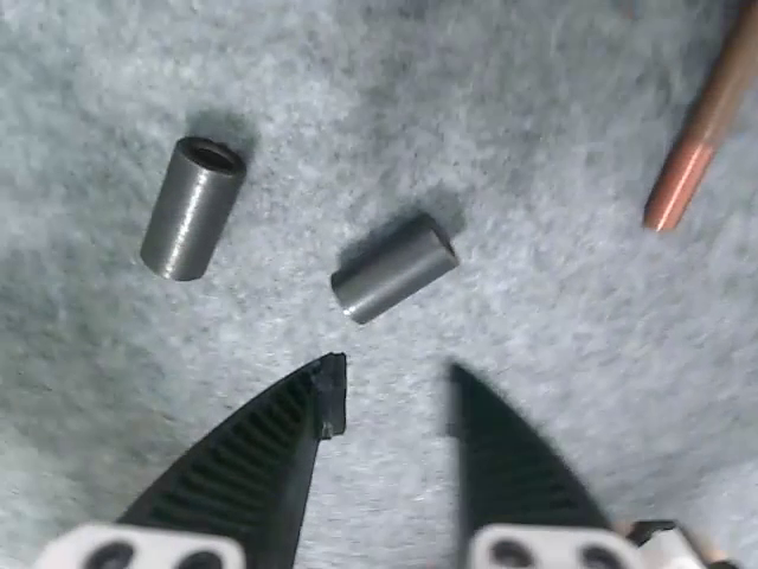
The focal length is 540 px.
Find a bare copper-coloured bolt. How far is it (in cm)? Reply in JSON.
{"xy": [699, 132], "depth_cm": 14.2}
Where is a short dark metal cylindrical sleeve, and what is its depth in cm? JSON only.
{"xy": [393, 267], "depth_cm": 15.8}
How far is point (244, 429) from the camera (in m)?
0.102
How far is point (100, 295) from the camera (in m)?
0.162
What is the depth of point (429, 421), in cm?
20.3
